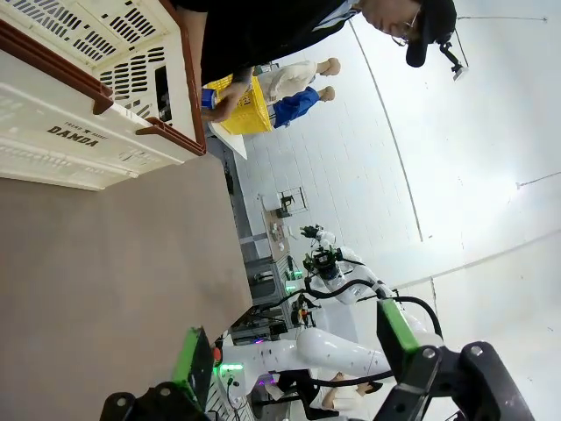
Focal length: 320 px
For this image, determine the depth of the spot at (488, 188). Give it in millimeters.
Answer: 4024mm
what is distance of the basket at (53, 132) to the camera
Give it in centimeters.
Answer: 23.1cm
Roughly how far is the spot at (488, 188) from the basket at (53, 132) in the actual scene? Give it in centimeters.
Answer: 499.1cm
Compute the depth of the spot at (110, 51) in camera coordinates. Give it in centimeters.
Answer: 44.9cm
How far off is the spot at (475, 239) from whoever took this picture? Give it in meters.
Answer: 4.148m
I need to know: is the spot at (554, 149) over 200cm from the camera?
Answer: Yes
